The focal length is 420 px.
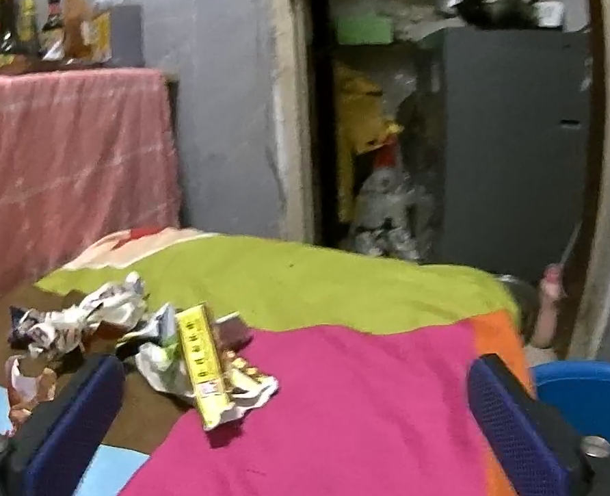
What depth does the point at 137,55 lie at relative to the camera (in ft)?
2.144

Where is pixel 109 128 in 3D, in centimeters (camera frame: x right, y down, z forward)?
(-29.1, -17.7, 56.1)

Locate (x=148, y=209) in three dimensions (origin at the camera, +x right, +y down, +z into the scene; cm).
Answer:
(-26.6, -6.5, 67.8)

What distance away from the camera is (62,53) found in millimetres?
655

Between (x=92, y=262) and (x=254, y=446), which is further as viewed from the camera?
(x=92, y=262)

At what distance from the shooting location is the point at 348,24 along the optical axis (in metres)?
1.677

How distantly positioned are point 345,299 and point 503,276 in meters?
0.939

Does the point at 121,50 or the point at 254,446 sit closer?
the point at 254,446

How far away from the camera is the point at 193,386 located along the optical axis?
0.680 feet

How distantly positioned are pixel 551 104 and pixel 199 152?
37.01 inches

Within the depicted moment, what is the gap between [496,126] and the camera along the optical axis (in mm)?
1027

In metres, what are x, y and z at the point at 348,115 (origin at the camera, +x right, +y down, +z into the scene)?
(0.177, -0.532, 1.632)

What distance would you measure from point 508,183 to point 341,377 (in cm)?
102.0

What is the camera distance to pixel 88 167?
0.522 m

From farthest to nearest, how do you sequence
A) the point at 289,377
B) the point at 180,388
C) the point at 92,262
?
the point at 92,262, the point at 289,377, the point at 180,388

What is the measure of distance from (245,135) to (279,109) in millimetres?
84

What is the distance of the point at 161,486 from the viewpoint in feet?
0.571

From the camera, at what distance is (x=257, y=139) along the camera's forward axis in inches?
31.65

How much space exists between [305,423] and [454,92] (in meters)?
1.020

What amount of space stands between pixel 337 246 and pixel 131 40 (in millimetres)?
1205

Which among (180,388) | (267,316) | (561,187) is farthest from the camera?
(561,187)

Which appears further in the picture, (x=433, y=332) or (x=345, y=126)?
(x=345, y=126)

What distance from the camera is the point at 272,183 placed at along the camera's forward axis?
2.735ft
